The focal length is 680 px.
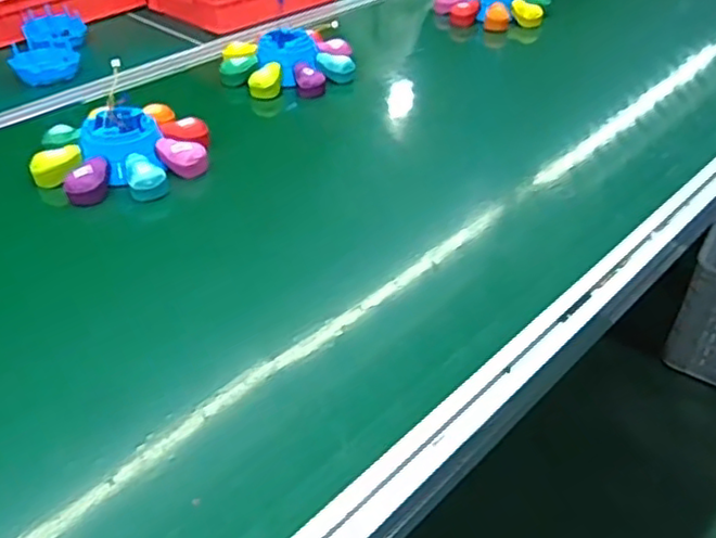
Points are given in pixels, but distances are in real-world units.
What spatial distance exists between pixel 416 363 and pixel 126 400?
1594mm

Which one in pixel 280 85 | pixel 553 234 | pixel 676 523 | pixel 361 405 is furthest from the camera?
pixel 676 523

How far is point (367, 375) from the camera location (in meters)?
0.620

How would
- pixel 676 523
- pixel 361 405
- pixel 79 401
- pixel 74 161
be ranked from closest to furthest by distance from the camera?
1. pixel 361 405
2. pixel 74 161
3. pixel 676 523
4. pixel 79 401

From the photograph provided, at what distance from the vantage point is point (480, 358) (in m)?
0.653

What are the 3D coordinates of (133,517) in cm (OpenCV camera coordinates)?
(-17.0, 18.9, 51.5)

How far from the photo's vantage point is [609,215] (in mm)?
812

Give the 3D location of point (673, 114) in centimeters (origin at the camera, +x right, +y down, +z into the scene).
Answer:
(52.1, -25.5, 112.1)

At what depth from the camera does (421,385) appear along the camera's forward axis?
61.5 centimetres

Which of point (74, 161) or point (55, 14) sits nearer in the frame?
point (74, 161)

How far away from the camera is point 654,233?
80.8cm

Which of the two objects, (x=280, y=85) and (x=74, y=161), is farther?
(x=280, y=85)

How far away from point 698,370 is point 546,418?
16.29 inches

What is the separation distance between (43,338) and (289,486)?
1.680m

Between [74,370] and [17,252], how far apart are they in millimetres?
395

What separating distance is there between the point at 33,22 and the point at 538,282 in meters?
1.105

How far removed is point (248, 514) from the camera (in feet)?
1.696

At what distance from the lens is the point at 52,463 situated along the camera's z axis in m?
2.163

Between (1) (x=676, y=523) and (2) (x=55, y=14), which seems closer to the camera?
(2) (x=55, y=14)

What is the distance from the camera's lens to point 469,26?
1.397 metres

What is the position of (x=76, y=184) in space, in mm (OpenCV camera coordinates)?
(-355, -106, 856)

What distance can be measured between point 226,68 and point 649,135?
70.0cm

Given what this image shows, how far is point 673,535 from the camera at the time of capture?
1453mm
